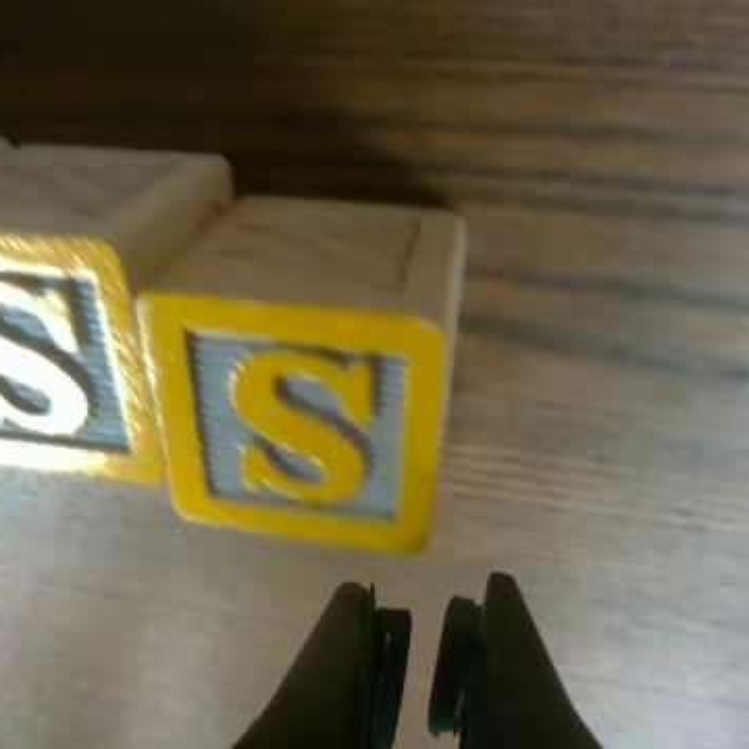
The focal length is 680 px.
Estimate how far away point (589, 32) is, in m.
0.074
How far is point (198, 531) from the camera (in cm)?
12.7
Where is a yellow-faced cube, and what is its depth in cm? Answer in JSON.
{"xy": [300, 308], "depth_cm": 6.3}
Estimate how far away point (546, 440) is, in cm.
10.3
